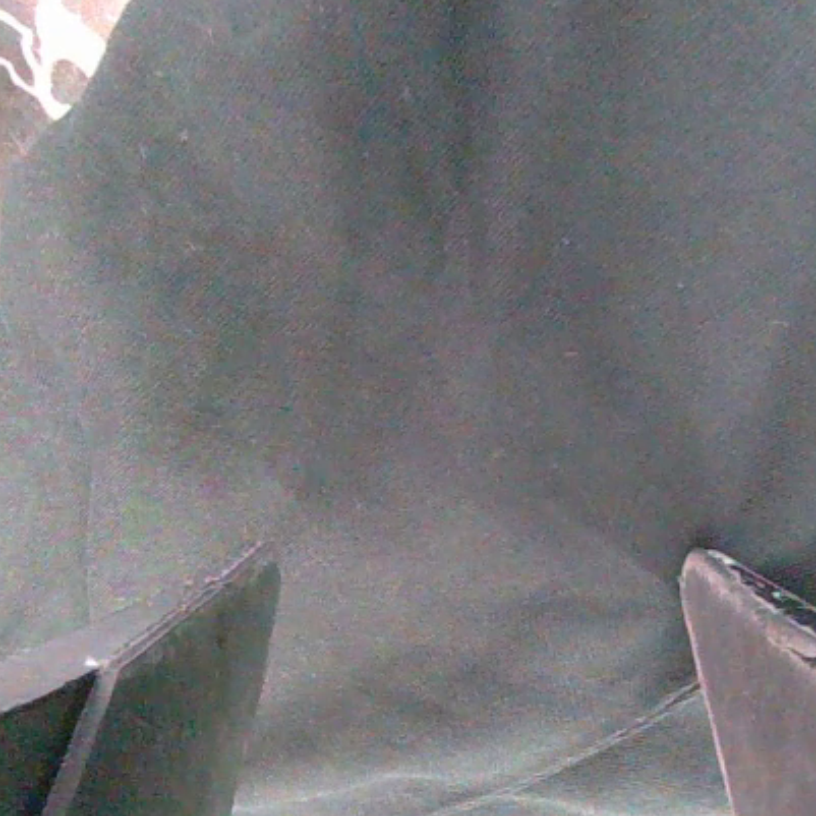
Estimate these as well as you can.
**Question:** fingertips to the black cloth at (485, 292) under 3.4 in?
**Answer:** Yep

